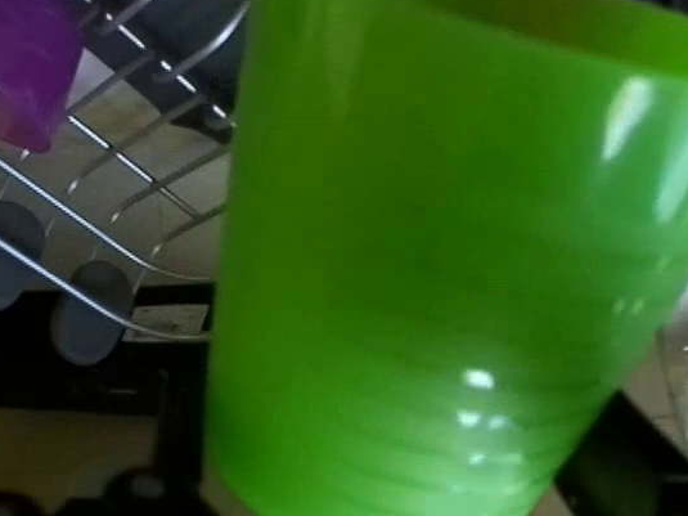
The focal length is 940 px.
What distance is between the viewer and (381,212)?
0.352ft

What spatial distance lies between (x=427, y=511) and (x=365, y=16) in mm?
69

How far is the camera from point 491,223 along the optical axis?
0.105 metres

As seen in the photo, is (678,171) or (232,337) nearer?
(678,171)

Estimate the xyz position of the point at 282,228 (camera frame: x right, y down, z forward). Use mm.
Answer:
(-8, -4, 117)

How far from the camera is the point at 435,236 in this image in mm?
107

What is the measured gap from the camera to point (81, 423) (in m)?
0.838

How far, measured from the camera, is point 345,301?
4.52 inches

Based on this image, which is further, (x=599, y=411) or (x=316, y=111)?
(x=599, y=411)

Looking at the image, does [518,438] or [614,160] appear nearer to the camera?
[614,160]

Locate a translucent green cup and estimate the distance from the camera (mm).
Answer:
(470, 230), 106 mm

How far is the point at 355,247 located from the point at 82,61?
14.59 inches

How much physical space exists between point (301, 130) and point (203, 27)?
30.4 centimetres

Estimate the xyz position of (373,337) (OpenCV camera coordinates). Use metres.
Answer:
(0.003, 0.010, 0.116)

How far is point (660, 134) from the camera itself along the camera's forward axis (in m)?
0.100

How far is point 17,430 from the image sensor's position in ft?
2.901

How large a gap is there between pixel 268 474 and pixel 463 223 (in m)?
0.051

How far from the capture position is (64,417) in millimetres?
858
